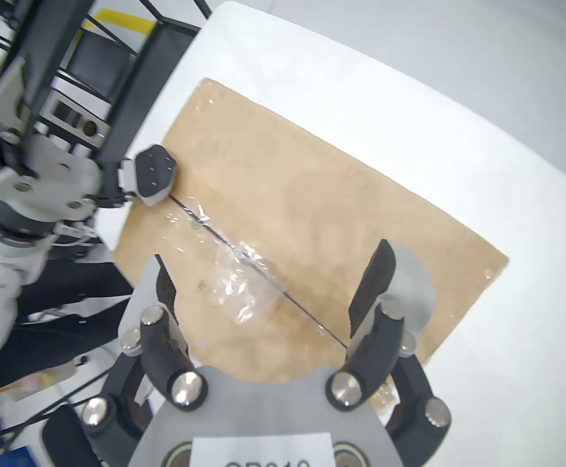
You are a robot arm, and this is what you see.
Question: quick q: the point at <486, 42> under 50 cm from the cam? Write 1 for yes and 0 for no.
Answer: 0

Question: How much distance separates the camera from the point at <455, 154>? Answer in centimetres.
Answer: Maybe 27.6 cm.

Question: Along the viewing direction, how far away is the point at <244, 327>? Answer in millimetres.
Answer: Roughly 195 mm from the viewpoint.

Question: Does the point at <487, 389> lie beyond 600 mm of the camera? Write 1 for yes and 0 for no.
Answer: 0

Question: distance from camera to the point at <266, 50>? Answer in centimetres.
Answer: Somewhere near 37.9 cm.

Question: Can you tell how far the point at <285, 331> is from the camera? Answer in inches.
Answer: 7.2 in or so.

